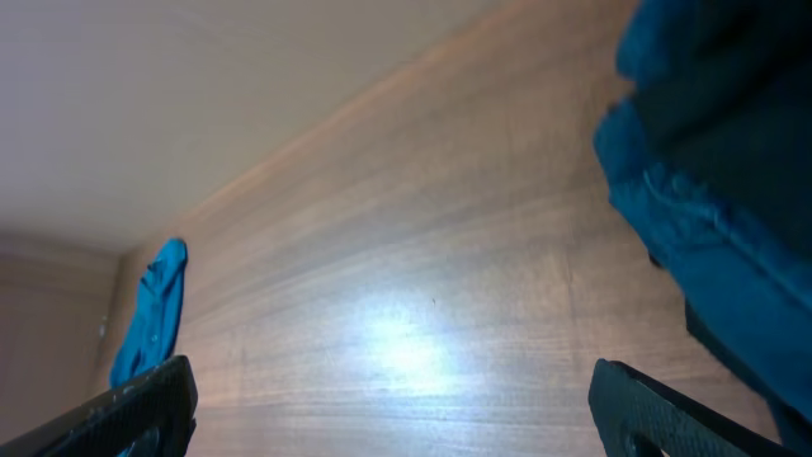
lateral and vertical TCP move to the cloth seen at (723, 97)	13.3 centimetres to the right and 5.0 centimetres up
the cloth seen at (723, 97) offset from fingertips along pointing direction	10.6 centimetres
